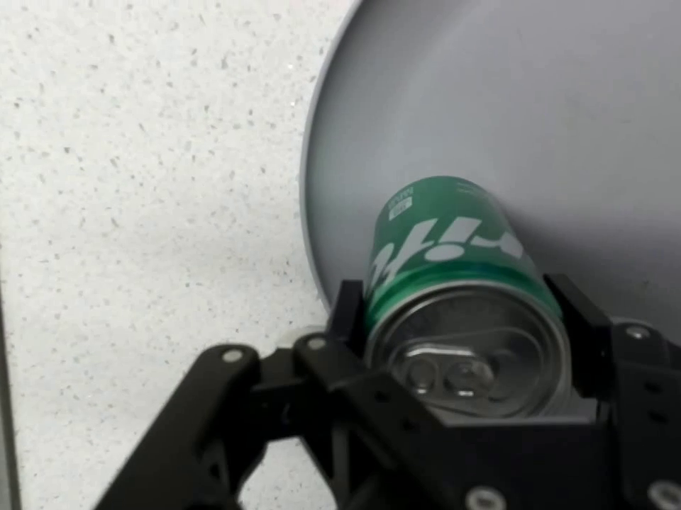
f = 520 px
<question>Which has the larger distance to the camera, pixel 394,137 or the can at 447,237?</question>
<answer>For pixel 394,137 versus the can at 447,237, the deeper object is pixel 394,137.</answer>
<question>Which has the larger distance to the camera, pixel 560,81 or pixel 587,489?</question>
<answer>For pixel 560,81 versus pixel 587,489, the deeper object is pixel 560,81.</answer>
<question>Which has the larger distance to the camera, pixel 206,197 or pixel 601,472?</question>
<answer>For pixel 206,197 versus pixel 601,472, the deeper object is pixel 206,197.</answer>
<question>Range to pixel 130,212?</question>
<answer>Pixel 130,212 appears at a camera distance of 243 mm.</answer>
<question>From the camera, how far is pixel 310,190?</question>
<answer>Pixel 310,190 sits 215 mm from the camera.</answer>
<question>Checking: how far is pixel 587,489 from the can at 447,237?</question>
<answer>The can at 447,237 lies at a distance from pixel 587,489 of about 83 mm.</answer>
<question>What's the straight distance from pixel 310,190 over to pixel 560,81?</question>
<answer>Measured in 3D, the distance from pixel 310,190 to pixel 560,81 is 109 mm.</answer>
